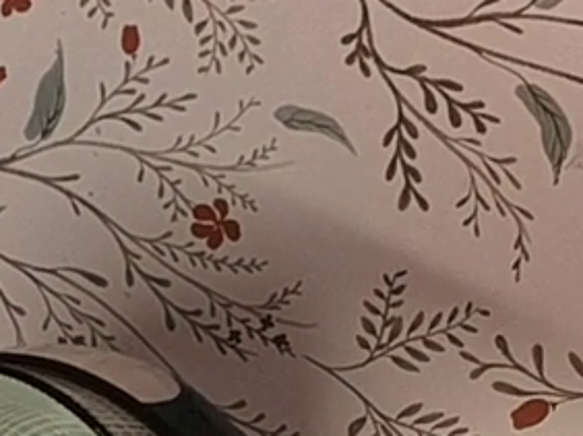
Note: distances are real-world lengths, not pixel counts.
[request] how far the point at (141,73) from the point at (133,236)
[reply] Around 0.049 metres.
[request] Where along the depth axis is the point at (199,98), counting from the camera?
[reply] About 0.200 metres.
[request] How far does the point at (542,79) lie from the point of view of this shot?
[reply] Depth: 0.183 metres.
[request] What's the distance from my viewpoint to the point at (133,236)?
[reply] The camera is 0.201 metres from the point at (133,236).
[request] Along the viewing direction, how far away is the point at (21,42)?
[reply] That's 0.212 metres.
[request] What's the depth to the point at (141,73)?
[reply] Estimated at 0.204 metres.
[request] what is distance of the point at (354,32) to the camera
[reply] It's roughly 0.193 metres from the lens.
